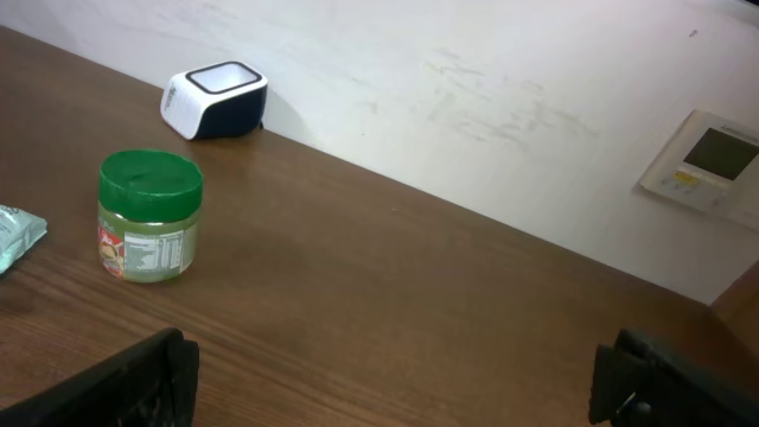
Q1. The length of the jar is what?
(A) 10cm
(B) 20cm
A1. A

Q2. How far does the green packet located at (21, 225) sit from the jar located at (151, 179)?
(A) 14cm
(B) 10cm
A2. B

